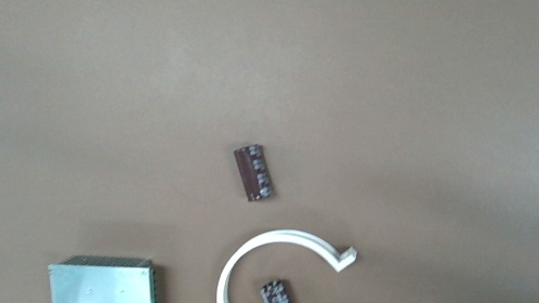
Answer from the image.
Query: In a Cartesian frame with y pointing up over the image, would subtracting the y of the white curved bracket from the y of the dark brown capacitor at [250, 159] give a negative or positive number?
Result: positive
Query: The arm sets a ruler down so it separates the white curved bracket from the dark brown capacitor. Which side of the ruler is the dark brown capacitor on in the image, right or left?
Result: left
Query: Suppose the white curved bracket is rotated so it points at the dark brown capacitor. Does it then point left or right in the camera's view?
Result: left
